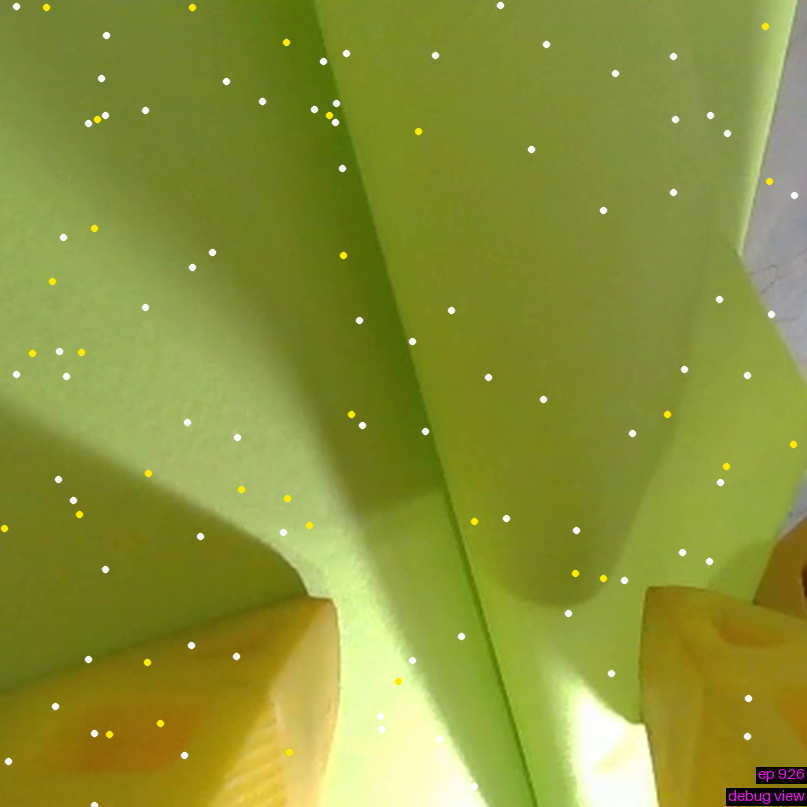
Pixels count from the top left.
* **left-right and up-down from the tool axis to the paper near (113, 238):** 2.6 cm to the left; 4.7 cm up
